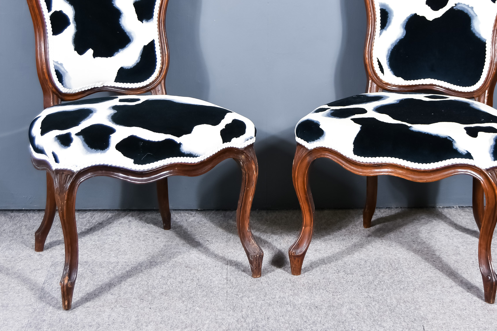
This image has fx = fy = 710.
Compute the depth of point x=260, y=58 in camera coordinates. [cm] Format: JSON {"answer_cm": 215.6}
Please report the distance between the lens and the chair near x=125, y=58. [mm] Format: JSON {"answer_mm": 1949}
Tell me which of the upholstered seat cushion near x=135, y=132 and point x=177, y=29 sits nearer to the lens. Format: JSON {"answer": "upholstered seat cushion near x=135, y=132"}
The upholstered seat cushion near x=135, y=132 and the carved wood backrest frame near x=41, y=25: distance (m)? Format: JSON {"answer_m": 0.456}
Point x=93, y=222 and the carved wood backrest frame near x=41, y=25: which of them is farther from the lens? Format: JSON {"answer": "point x=93, y=222"}
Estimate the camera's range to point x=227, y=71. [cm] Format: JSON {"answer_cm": 216.5}
